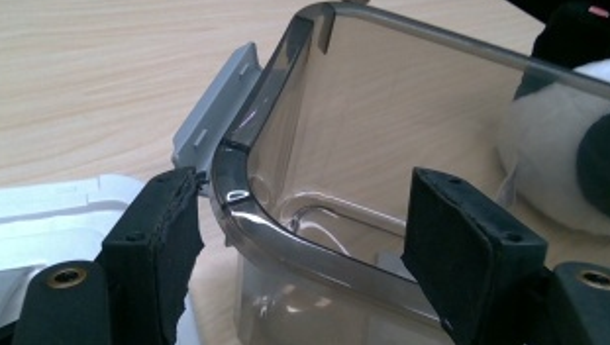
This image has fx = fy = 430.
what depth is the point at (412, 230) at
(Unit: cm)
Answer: ~10.1 centimeters
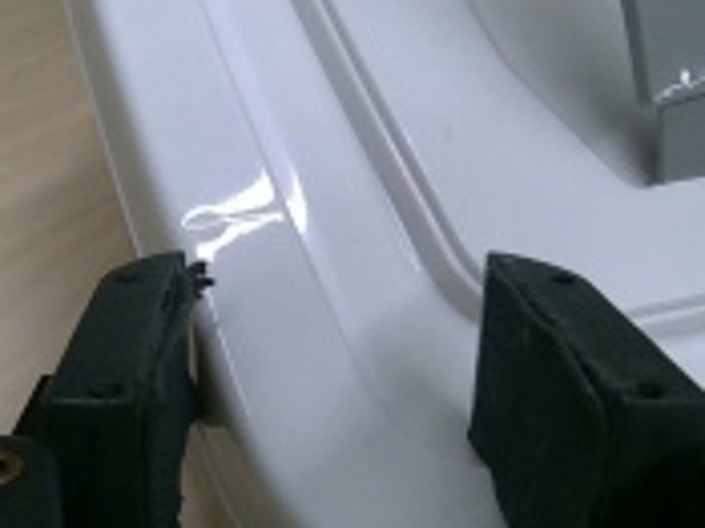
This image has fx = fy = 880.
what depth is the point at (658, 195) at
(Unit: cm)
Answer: ~17.7 centimeters
